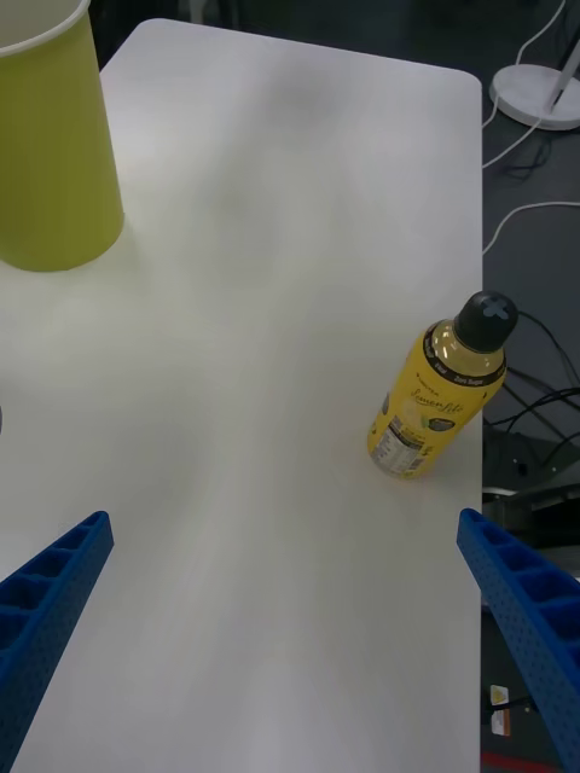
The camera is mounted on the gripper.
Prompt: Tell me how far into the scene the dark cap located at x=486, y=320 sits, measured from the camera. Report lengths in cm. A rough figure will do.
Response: 27 centimetres.

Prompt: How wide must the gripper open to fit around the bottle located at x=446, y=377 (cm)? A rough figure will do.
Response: 6 centimetres.

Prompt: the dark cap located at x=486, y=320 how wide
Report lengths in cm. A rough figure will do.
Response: 3 centimetres.

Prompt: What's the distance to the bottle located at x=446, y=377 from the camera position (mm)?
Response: 296 millimetres.

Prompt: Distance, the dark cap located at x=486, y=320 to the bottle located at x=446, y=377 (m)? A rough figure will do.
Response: 0.05 metres.

